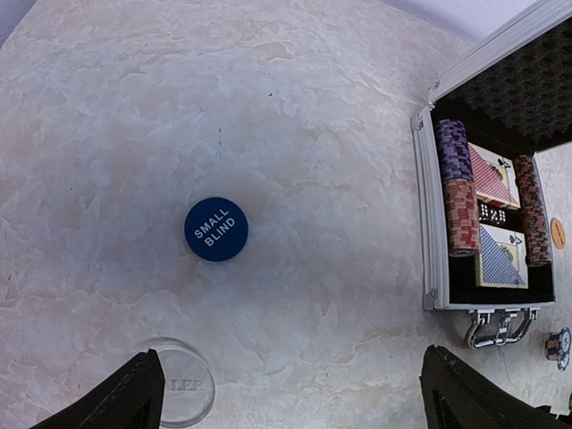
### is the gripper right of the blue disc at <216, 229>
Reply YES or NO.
YES.

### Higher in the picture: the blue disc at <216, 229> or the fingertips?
The blue disc at <216, 229>.

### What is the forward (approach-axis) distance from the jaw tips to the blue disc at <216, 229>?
14.2 cm.

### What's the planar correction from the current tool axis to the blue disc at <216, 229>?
5.3 cm to the left, 2.5 cm down.

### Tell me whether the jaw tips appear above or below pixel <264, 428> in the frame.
Above.

